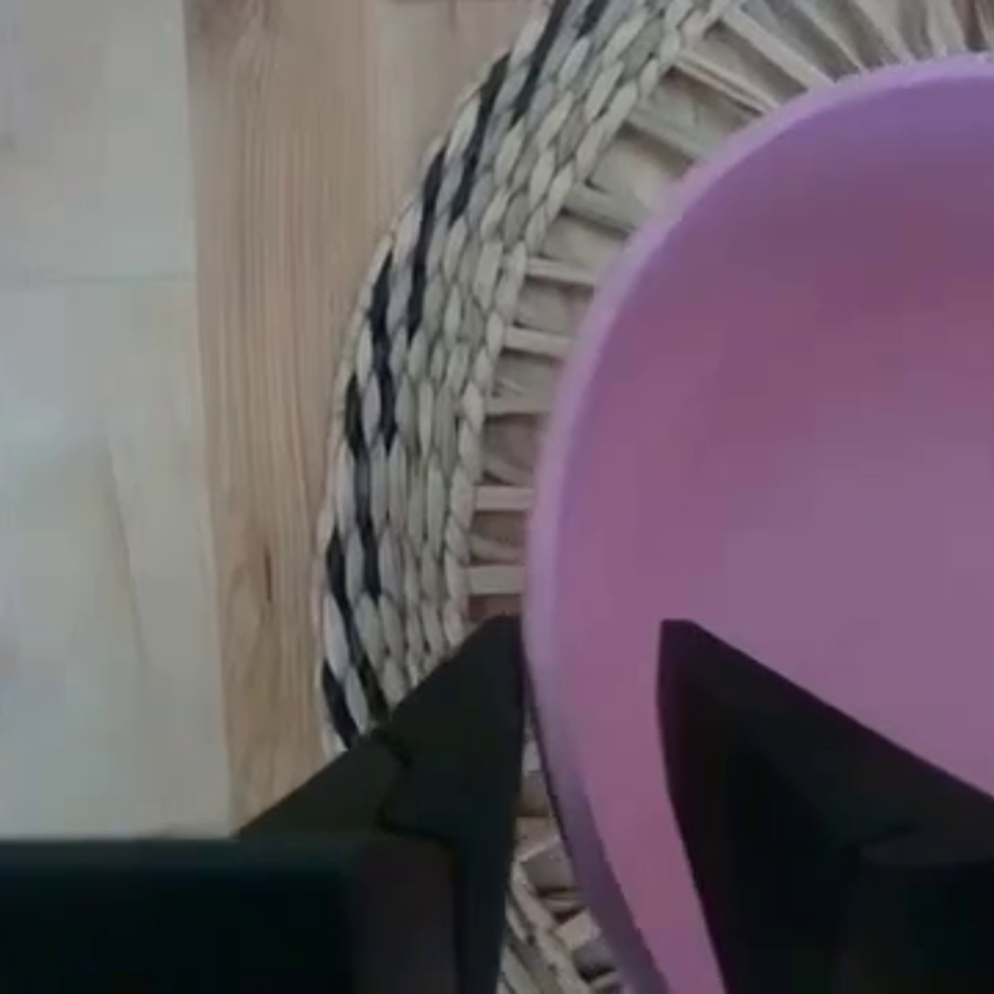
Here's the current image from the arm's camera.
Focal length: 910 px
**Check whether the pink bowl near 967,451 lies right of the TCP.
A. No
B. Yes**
B.

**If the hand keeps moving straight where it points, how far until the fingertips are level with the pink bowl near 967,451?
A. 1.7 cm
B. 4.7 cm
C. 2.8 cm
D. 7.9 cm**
B.

